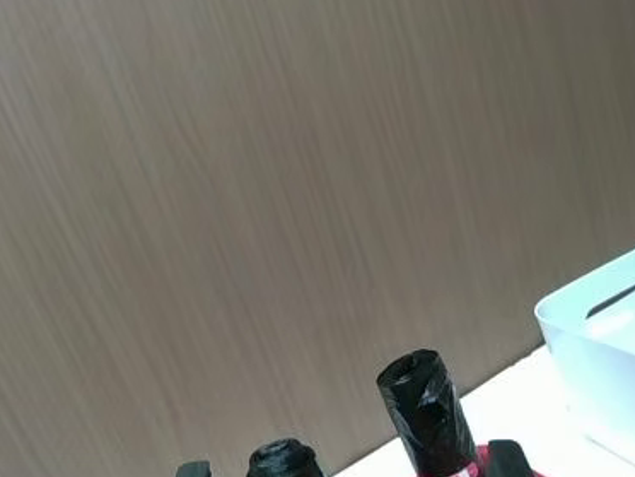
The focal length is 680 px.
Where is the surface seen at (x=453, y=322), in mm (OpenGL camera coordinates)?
(132, -82, -653)

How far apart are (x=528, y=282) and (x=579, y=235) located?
8.3 centimetres

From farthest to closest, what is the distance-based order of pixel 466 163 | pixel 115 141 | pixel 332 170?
pixel 466 163 > pixel 332 170 > pixel 115 141

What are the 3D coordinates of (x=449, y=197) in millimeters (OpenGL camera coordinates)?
(125, 39, -637)

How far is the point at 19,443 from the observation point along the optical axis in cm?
49.2

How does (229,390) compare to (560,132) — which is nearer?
(229,390)

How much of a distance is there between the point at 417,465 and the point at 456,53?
0.380 m

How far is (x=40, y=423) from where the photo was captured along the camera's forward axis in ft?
1.633

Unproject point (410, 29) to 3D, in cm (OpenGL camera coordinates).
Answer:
(8.2, 18.4, -59.9)

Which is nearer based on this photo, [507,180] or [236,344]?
[236,344]

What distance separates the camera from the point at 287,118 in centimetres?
55.8

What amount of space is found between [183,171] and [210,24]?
11.5cm

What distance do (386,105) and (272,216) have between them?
5.68 inches

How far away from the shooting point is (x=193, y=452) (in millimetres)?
551

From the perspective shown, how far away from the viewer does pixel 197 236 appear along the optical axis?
0.535 meters

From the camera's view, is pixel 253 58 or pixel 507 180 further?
pixel 507 180

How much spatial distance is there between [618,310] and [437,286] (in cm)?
16.0

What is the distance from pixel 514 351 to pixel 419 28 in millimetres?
337

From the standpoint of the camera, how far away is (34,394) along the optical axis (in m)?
0.494

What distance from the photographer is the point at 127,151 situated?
506 mm

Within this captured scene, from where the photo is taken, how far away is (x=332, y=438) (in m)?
0.609

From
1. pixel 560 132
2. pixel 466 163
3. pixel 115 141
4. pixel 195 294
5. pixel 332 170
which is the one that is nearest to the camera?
pixel 115 141

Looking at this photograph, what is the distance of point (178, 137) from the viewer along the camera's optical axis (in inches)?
20.52
